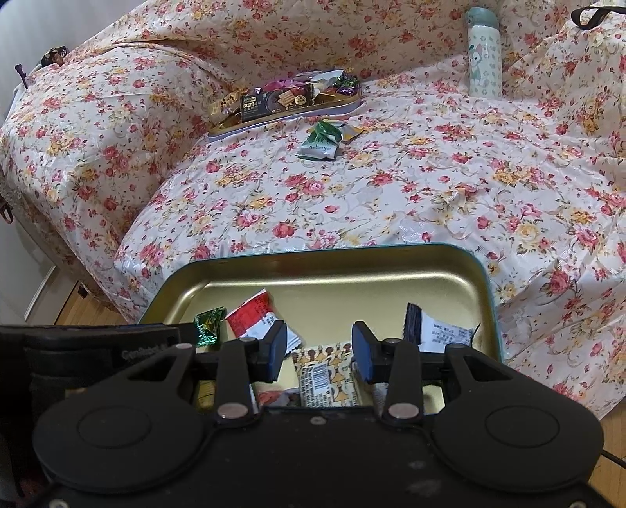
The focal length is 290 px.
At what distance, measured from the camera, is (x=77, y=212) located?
0.34 meters

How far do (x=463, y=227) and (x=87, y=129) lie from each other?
57.8cm

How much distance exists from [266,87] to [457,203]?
479mm

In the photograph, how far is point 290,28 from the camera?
45.5 cm

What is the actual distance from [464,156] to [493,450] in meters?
0.35

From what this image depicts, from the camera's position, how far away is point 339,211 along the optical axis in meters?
0.30

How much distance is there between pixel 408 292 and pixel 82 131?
55.4cm

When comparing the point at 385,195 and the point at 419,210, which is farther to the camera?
the point at 385,195

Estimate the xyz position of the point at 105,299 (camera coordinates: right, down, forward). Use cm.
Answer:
(-54.0, 10.9, 58.4)

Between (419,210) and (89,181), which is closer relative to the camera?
(419,210)

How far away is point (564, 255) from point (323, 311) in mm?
227

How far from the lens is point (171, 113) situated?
48.5cm

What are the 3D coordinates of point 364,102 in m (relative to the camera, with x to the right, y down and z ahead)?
(0.077, -0.263, 0.449)

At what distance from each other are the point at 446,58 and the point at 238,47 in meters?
0.45

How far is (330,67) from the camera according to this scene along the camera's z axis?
547 mm

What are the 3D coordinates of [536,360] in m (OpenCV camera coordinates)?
(0.213, 0.103, 0.215)

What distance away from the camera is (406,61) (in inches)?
19.78

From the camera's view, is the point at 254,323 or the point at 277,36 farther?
the point at 277,36

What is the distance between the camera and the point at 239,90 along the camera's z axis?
1.972ft

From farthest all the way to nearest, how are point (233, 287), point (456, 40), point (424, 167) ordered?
point (456, 40)
point (424, 167)
point (233, 287)

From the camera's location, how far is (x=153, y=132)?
0.46 metres

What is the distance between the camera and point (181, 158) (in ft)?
1.85

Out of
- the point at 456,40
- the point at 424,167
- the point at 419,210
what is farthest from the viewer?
the point at 456,40
